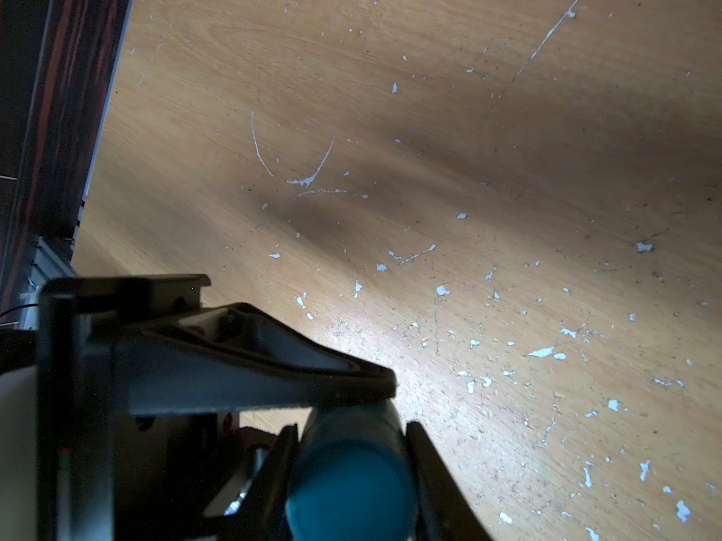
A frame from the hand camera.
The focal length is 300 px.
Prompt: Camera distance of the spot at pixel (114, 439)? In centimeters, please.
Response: About 7.8 centimeters.

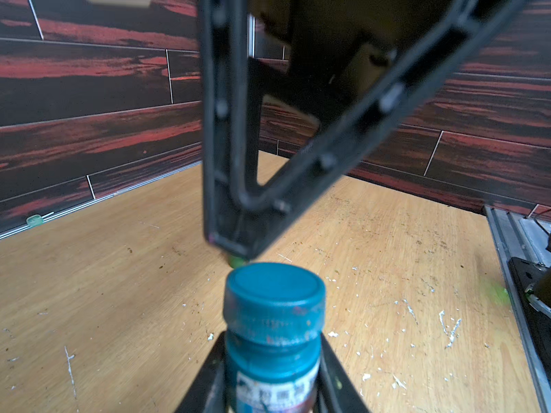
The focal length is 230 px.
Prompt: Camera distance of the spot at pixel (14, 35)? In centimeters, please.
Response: About 32.4 centimeters.

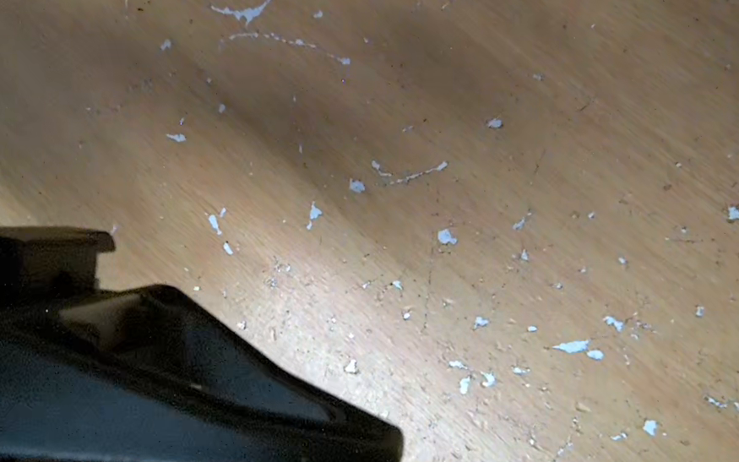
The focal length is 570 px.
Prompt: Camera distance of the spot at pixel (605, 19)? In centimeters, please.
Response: About 25.2 centimeters.

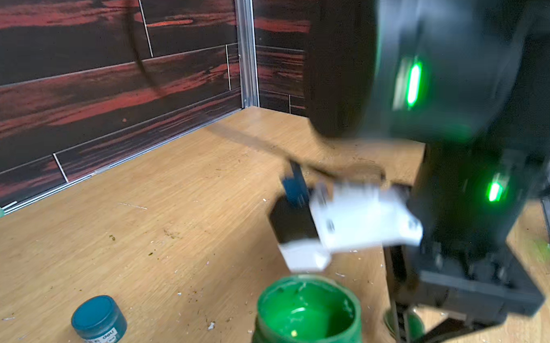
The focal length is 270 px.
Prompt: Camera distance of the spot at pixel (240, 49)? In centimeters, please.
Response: About 78.7 centimeters.

